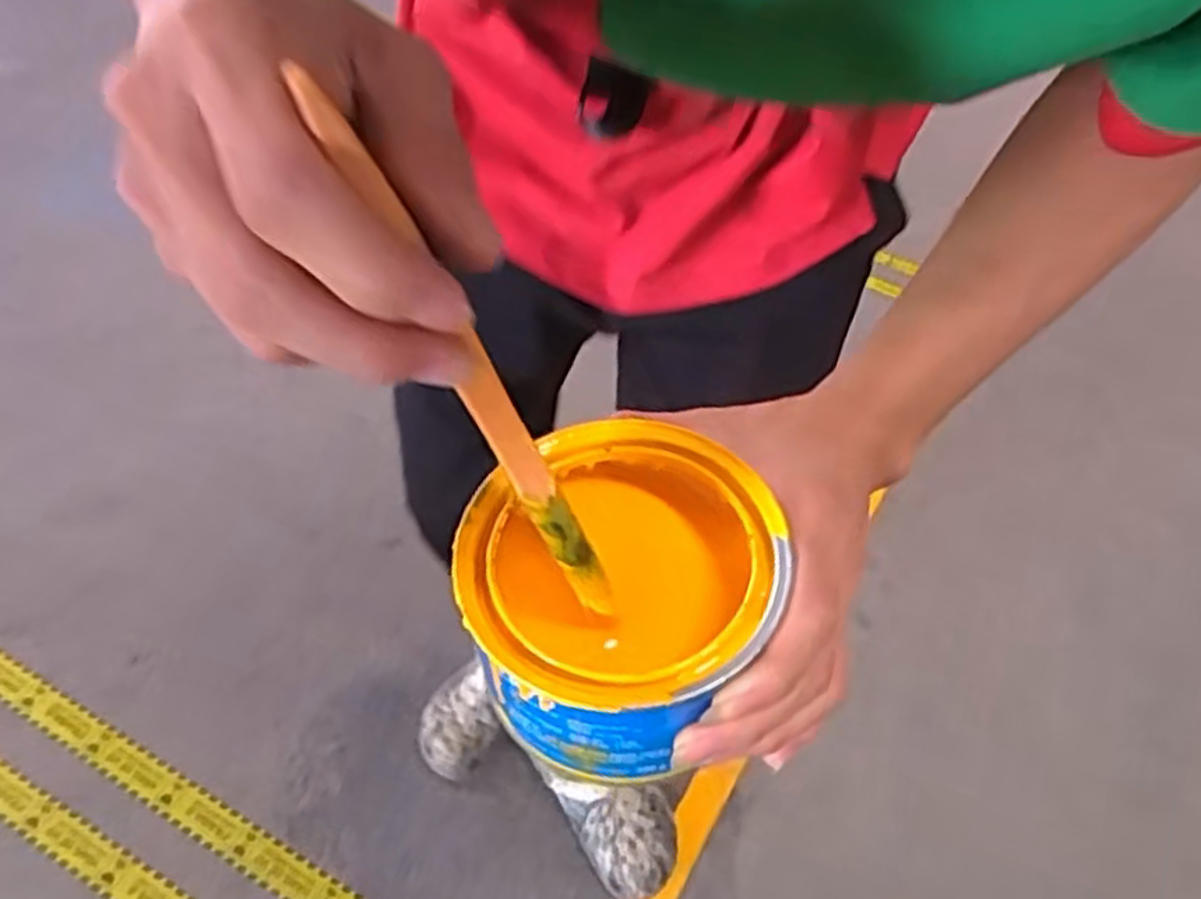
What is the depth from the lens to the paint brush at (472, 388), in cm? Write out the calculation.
Edge pixels: (297, 66), (609, 616)
Actual size across the view ≈ 16.0 cm
Size in the image = sqrt((609 - 297)^2 + (616 - 66)^2) = 632 px
Focal length ≈ 920 px
Distance from the camera = focal length * actual size / size in the image = 920 * 16.0 / 632 = 23.3 cm
